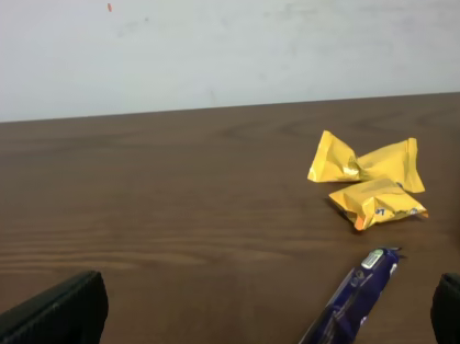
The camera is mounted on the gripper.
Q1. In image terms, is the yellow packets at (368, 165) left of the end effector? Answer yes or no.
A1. No.

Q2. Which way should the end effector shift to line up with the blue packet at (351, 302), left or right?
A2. Right for the blue packet at (351, 302).

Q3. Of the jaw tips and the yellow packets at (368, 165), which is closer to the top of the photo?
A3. The yellow packets at (368, 165) is nearer the top of the photo than the jaw tips.

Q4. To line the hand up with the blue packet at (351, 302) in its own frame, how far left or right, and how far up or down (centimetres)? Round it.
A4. The alignment correction needed for the blue packet at (351, 302) in the end effector's frame is 6 cm to the right and 11 cm down.

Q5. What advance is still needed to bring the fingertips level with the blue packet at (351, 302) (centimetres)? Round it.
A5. 10 cm more.

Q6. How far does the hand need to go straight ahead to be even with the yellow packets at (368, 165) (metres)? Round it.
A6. Still 0.28 m.

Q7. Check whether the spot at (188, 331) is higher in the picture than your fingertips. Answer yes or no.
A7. No.

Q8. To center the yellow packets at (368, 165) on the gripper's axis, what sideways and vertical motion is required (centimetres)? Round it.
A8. It's 11 cm to the right and 10 cm down in the gripper's frame.

